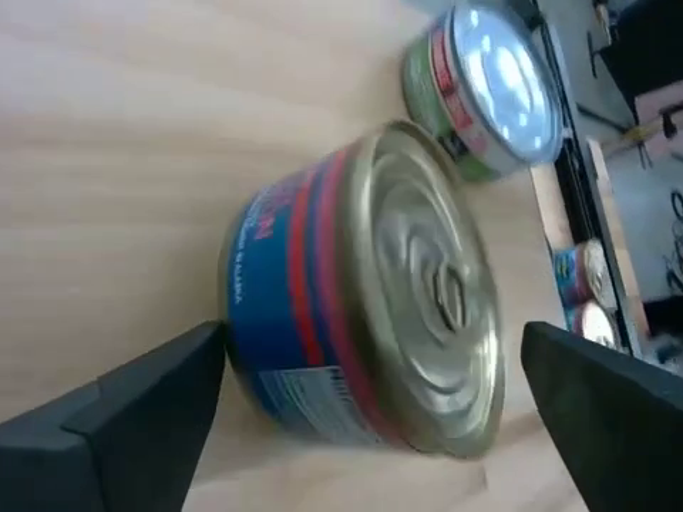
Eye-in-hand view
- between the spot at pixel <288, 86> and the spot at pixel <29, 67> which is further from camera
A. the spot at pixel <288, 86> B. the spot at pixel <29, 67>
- A
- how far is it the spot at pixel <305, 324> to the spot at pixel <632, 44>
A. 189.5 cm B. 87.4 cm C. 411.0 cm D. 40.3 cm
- C
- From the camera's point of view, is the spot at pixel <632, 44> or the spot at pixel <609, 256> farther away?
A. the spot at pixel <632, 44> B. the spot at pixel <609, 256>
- A
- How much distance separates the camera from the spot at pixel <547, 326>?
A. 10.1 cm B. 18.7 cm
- A
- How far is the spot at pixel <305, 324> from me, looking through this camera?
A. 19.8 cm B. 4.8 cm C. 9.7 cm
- C
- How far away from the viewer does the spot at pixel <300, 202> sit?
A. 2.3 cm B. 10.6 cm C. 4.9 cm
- B
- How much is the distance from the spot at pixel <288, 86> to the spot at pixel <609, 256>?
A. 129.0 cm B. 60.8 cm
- B
